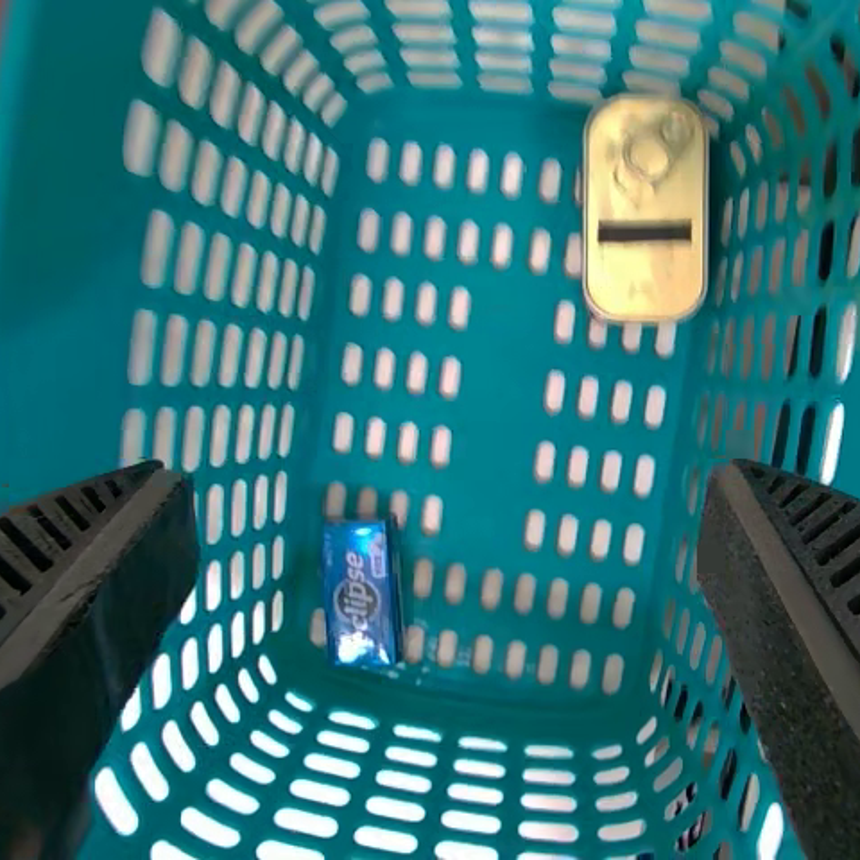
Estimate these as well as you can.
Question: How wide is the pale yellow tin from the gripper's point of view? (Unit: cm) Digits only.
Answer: 5.7

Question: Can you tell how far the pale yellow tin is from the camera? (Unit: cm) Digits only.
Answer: 31.8

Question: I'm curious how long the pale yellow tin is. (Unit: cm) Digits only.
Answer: 10.3

